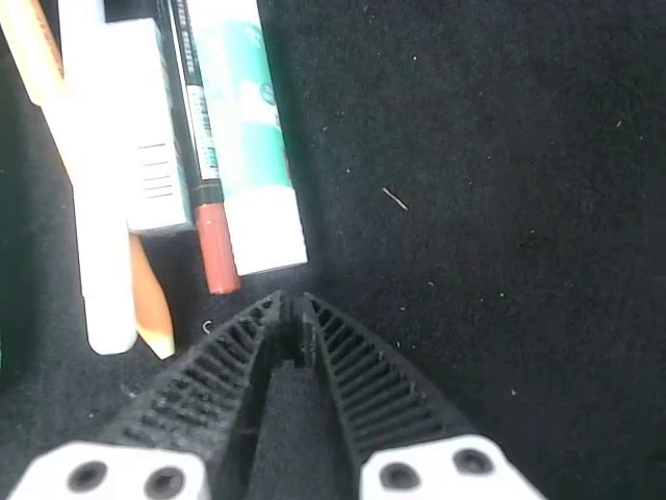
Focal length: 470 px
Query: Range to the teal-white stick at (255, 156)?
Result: 12.7 cm
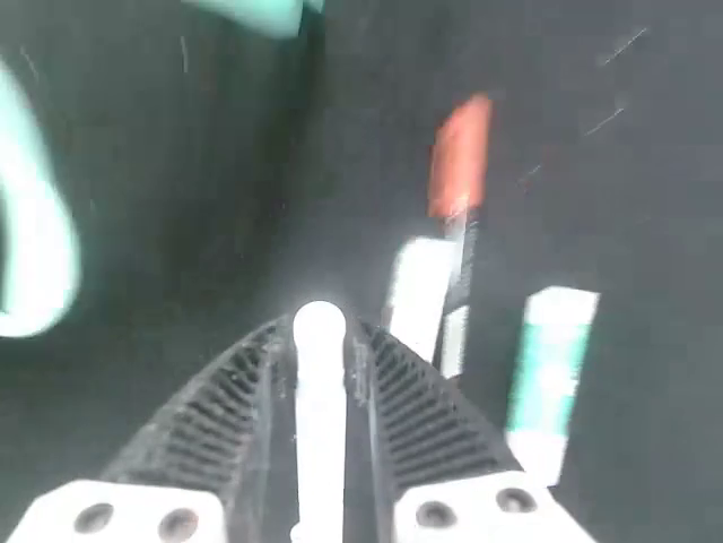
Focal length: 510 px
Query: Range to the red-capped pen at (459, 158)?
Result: 22.2 cm
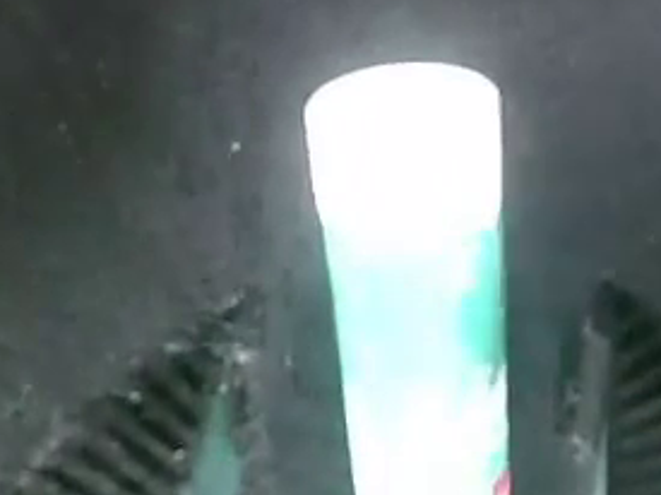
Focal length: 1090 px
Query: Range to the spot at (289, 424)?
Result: 15.0 cm
